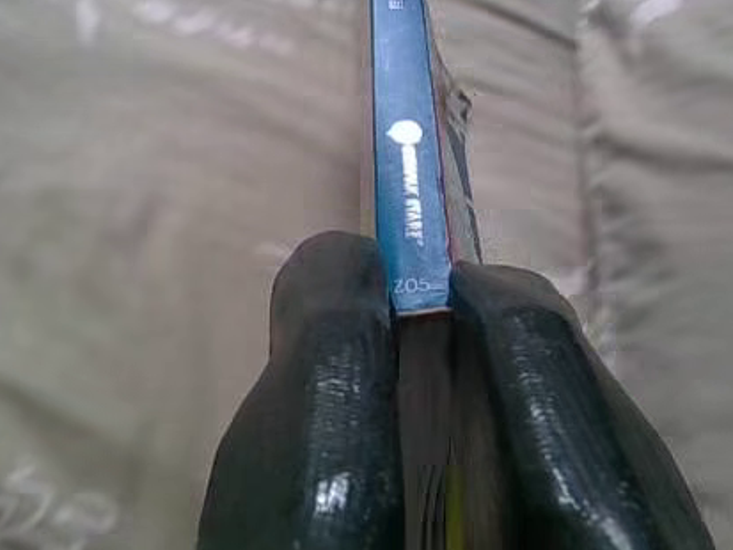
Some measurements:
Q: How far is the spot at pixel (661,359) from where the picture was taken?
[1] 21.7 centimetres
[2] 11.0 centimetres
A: 1
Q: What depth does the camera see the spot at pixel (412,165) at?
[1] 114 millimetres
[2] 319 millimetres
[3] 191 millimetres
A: 1
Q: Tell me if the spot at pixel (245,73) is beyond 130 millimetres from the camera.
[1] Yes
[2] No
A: 1
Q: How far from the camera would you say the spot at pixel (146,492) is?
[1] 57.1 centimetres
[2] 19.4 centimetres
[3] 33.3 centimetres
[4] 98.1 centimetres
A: 2
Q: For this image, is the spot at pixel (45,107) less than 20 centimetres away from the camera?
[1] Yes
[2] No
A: 2
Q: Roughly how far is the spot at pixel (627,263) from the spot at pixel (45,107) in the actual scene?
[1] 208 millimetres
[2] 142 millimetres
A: 1
